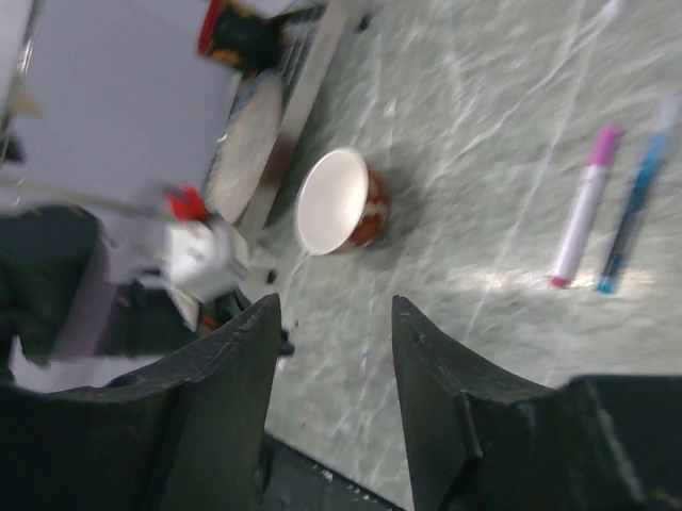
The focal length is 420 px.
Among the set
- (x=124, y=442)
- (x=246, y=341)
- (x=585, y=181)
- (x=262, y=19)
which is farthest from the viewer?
(x=262, y=19)

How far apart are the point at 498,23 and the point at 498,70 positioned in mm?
51

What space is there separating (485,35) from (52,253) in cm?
40.9

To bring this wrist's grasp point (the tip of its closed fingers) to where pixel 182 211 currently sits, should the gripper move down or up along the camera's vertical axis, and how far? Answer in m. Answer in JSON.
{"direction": "up", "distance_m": 0.046}

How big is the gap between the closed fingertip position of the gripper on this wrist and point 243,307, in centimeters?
22.1

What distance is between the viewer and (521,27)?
0.38m

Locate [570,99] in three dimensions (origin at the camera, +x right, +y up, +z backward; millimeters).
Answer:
(178, 123, -332)

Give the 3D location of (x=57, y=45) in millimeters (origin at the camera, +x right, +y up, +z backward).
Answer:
(-509, 363, -722)

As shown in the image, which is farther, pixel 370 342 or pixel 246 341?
pixel 370 342

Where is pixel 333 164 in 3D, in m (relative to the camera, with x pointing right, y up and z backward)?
(-0.018, 0.099, -0.470)

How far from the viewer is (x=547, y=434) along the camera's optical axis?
3.9cm

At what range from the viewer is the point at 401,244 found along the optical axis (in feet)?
1.45

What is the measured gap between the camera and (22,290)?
0.800 feet

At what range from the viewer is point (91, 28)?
2.473 feet

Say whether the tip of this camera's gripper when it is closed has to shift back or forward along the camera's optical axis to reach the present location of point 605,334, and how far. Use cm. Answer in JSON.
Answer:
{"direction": "forward", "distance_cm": 13.6}

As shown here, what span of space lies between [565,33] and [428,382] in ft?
1.24

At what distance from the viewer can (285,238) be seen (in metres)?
0.62

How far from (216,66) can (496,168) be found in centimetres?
74.6

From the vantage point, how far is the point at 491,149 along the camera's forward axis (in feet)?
1.25

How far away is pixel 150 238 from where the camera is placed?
81.7 cm

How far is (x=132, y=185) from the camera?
800 millimetres

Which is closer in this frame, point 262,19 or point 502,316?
point 502,316

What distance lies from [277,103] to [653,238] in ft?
1.59

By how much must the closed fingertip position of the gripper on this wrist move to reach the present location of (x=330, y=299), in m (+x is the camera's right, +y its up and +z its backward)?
(-0.017, -0.039, -0.364)

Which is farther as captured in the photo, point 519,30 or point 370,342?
point 370,342

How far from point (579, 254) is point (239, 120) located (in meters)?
0.61

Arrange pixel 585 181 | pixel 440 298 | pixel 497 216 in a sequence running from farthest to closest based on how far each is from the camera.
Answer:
pixel 440 298
pixel 497 216
pixel 585 181
